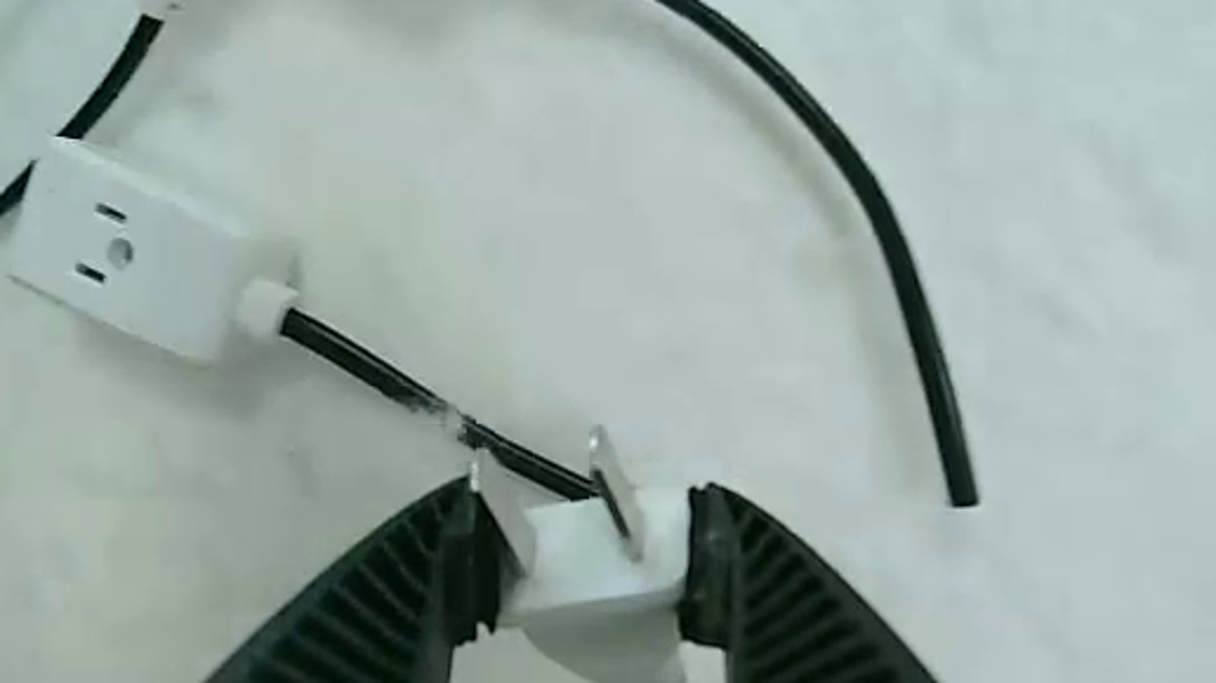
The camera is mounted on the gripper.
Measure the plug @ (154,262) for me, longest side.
About 2.2 inches, I think.
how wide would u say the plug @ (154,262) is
1.1 inches or so.
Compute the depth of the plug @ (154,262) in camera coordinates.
7.8 inches, roughly.
